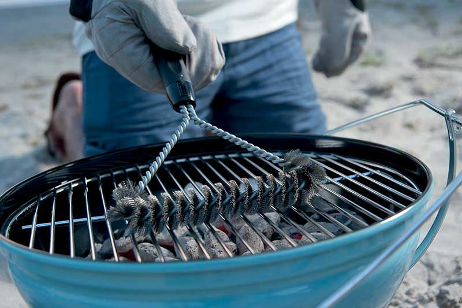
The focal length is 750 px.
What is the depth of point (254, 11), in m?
0.999
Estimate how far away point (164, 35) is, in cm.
65.6
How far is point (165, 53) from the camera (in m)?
0.678
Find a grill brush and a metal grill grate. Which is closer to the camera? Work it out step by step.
Grill brush: at (223, 198), depth ≈ 62.7 cm
Metal grill grate: at (92, 199), depth ≈ 72.3 cm
Comparison: 62.7 < 72.3
Answer: grill brush
